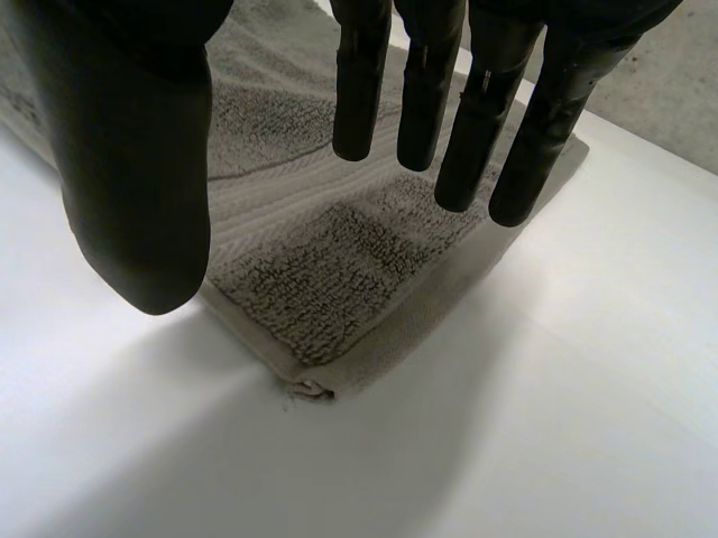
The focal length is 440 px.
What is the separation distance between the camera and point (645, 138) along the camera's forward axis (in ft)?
1.931

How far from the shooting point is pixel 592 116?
1.967 ft

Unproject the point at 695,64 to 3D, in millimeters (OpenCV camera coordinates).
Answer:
(414, -245, 533)

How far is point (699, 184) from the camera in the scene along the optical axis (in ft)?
1.583

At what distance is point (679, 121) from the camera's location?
1.842 feet

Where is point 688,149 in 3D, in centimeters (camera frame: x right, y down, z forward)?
(43.1, -15.0, 56.6)

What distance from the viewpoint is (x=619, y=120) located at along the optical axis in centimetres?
60.0

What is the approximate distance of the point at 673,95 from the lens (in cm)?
55.5

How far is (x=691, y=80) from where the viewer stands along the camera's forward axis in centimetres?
54.0

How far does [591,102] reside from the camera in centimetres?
61.2

